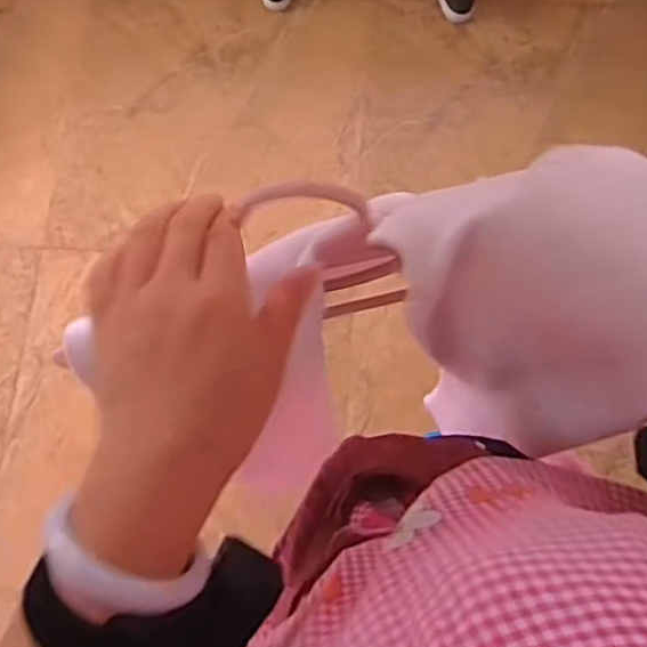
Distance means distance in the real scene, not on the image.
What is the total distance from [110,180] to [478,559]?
52.81 inches

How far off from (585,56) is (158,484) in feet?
4.897

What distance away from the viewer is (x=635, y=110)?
5.009ft

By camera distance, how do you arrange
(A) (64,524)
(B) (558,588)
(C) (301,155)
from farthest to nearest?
(C) (301,155) > (A) (64,524) > (B) (558,588)

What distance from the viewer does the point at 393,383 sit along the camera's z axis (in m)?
1.359

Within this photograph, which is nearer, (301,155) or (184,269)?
(184,269)

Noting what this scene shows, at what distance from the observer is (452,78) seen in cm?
154.4

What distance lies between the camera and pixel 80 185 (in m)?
1.506

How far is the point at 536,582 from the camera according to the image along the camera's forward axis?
0.286m

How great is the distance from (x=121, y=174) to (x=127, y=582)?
129.3cm

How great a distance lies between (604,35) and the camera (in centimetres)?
154.7

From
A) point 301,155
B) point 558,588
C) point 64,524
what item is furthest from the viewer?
point 301,155

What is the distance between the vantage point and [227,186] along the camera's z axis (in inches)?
58.69

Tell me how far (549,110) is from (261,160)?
0.585 m

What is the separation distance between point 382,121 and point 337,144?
0.108 m

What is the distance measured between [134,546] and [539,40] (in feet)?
4.892

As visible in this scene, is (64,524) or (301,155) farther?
(301,155)

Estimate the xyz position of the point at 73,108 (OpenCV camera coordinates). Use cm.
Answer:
(-51.5, -44.3, 154.1)

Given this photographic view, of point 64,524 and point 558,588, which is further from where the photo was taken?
point 64,524

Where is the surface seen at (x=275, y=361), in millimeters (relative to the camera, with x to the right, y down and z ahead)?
(-22, 16, 356)

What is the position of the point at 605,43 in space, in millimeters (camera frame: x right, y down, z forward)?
(581, -578, 1545)

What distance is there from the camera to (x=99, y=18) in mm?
1584

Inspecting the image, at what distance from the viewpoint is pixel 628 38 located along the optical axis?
1548 mm
